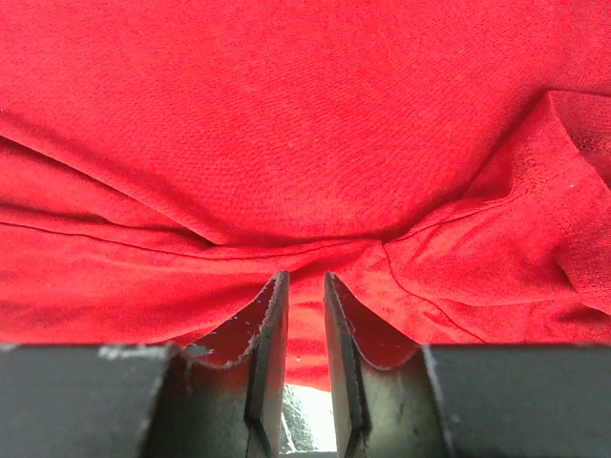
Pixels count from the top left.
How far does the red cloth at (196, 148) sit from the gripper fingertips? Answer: 9.9 cm.
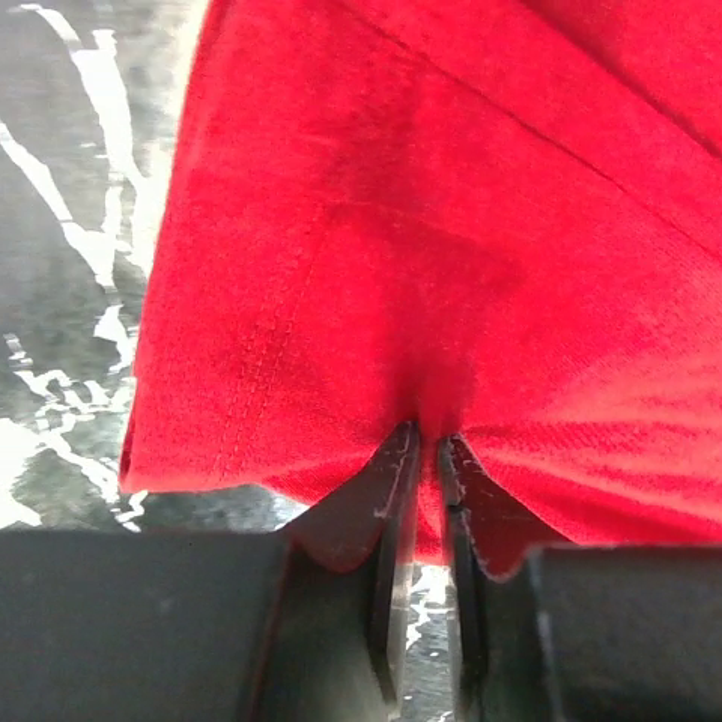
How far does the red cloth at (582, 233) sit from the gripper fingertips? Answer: 6.4 cm.
